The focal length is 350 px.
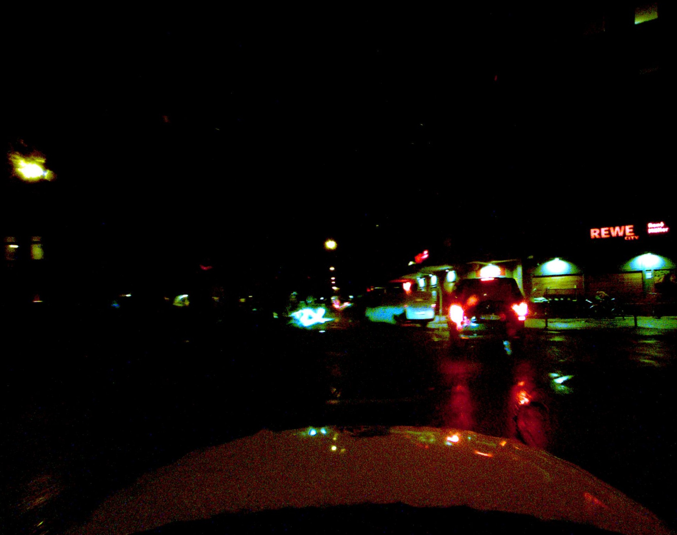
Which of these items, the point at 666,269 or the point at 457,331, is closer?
the point at 457,331

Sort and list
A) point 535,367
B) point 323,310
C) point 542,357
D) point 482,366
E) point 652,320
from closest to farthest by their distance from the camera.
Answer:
point 535,367
point 542,357
point 482,366
point 652,320
point 323,310

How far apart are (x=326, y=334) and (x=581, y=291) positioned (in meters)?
15.0

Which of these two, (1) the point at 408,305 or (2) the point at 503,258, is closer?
(1) the point at 408,305

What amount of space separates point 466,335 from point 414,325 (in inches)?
330

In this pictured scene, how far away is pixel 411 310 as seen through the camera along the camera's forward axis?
1667 centimetres

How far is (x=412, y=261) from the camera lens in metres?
29.7

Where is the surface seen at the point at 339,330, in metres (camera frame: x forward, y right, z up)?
(14.93, 0.11, -2.71)

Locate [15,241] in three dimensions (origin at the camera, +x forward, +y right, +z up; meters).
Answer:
(27.75, -24.11, 1.80)

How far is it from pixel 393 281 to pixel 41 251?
109 feet

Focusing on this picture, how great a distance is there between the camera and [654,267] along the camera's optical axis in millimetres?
17206

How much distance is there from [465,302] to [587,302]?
1417 cm

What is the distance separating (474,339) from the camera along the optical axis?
28.2ft

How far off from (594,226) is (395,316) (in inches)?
487

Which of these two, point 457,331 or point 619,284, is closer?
point 457,331

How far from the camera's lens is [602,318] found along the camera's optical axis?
1662 centimetres

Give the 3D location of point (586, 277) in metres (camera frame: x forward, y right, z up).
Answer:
(18.42, 13.87, -0.53)

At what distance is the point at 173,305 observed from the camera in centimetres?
2992

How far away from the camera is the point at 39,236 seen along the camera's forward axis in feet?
91.6

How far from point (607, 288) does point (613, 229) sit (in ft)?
9.70

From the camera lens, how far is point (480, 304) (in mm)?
8628

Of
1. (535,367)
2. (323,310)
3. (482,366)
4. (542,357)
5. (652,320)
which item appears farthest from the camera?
(323,310)

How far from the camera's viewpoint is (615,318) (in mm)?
16595
